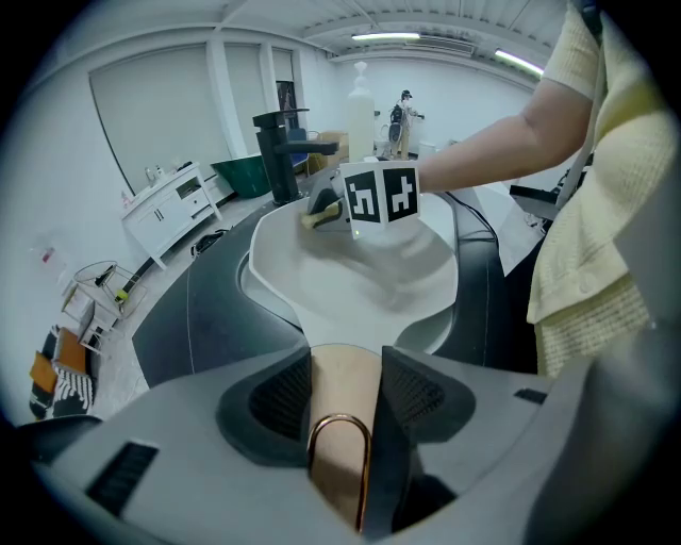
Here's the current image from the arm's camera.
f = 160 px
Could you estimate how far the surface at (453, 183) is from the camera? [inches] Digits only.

7.7

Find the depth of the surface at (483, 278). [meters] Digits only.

0.189

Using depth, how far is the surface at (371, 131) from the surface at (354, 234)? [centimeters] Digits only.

39.0

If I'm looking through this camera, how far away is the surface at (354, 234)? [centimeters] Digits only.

20.1

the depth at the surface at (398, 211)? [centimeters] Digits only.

15.7

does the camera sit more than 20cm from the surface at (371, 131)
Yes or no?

Yes

